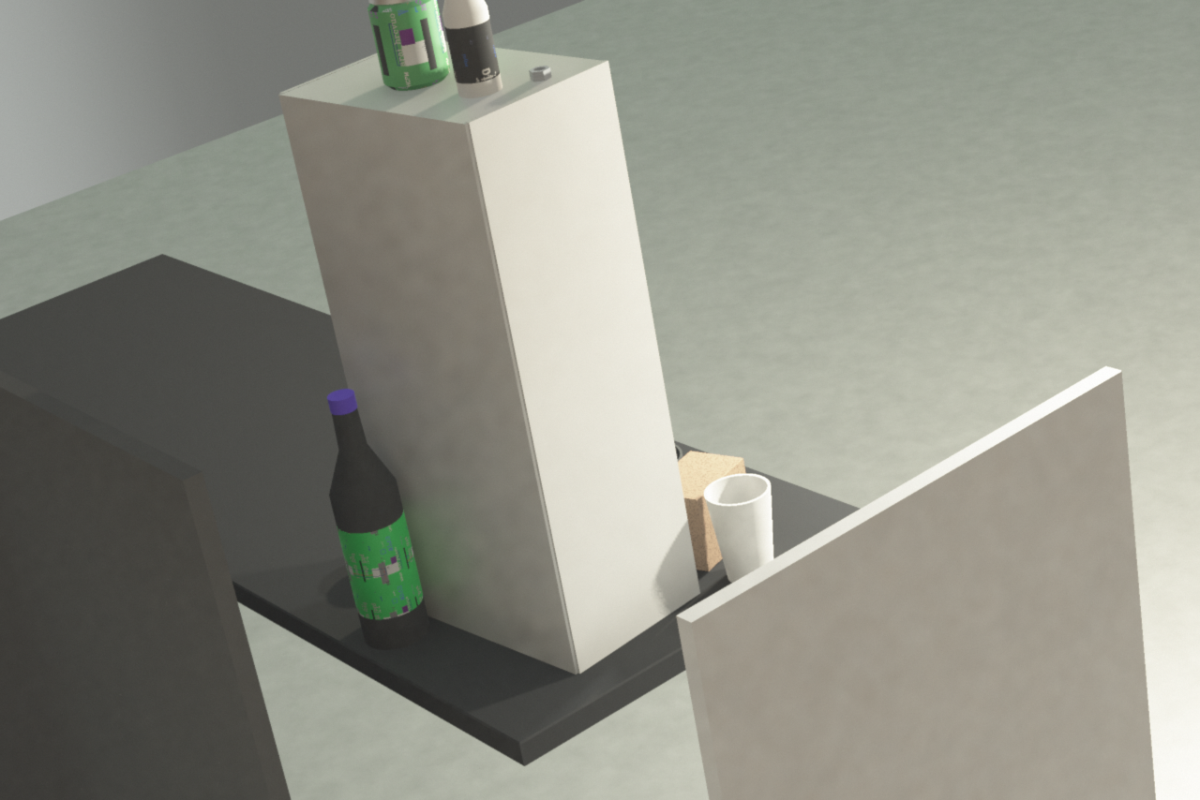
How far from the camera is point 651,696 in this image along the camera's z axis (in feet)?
12.48

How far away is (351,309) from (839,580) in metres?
0.68

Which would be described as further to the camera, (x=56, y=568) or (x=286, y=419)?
(x=286, y=419)

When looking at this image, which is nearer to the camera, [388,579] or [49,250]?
[388,579]

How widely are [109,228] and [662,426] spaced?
4478mm

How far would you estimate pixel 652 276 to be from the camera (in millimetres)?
5542

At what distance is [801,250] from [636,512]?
10.396 ft

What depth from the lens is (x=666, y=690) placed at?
3812mm

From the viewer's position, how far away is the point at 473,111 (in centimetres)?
219.8

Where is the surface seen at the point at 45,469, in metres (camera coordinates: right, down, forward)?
(-0.553, 0.070, 2.252)

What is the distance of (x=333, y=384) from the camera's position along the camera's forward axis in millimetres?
3261

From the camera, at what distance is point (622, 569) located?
243.7 cm

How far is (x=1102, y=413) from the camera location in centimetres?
224.6

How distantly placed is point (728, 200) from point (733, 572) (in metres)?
3.49

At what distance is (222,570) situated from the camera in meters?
2.03

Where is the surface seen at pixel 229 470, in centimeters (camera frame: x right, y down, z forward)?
(-50.1, 9.6, 305.0)

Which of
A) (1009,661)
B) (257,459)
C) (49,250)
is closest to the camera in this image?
(1009,661)
